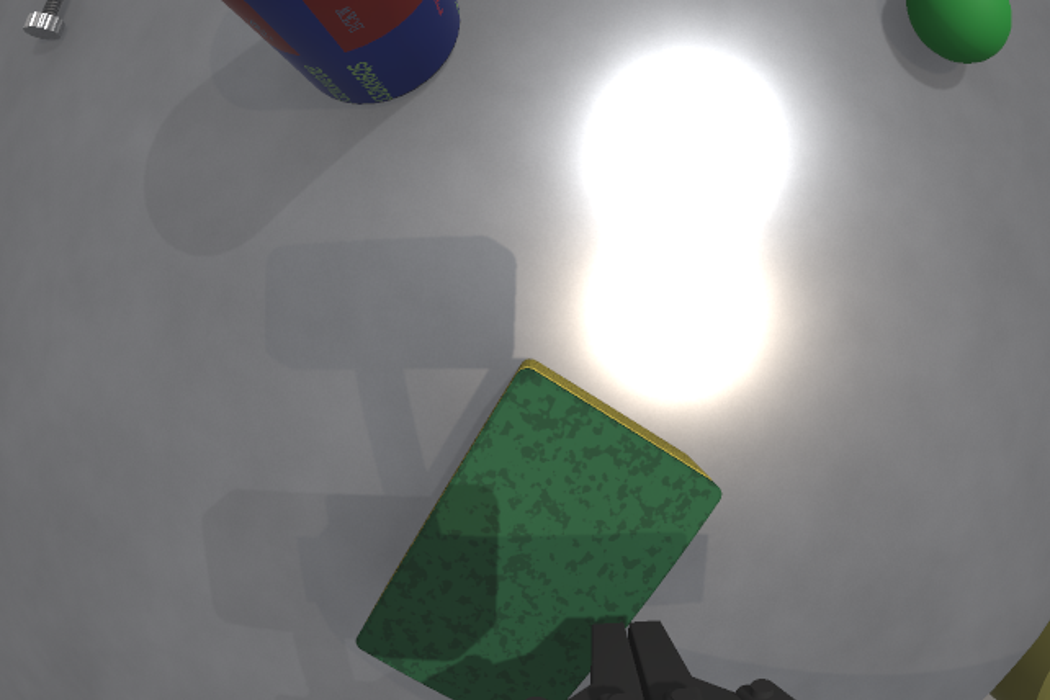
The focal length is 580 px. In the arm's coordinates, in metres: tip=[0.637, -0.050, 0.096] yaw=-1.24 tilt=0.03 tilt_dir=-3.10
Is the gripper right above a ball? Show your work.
Ball: pixel (962, 26)
Where the gripper would land: (616, 627)
Error right in the picture ≈ 0.120 m
Error up in the picture ≈ 0.177 m
Picture right, in the arm's axes = (cos(yaw), sin(yaw)) = (cos(-1.24), sin(-1.24)) = (0.325, -0.946)
Picture up, in the arm's axes = (-sin(yaw), cos(yaw)) = (0.946, 0.325)
Move = error right × picture right + error up × picture up = 0.120 × (0.325, -0.946) + 0.177 × (0.946, 0.325) = (0.206, -0.056) m
Target = tip + move = (0.637, -0.050) + (0.206, -0.056) = (0.843, -0.106) m
Distance to move = √(0.206² + (-0.056)²) = 0.213 m
Lined up (within 0.02 m)? 0.213 ≥ 0.02, so no
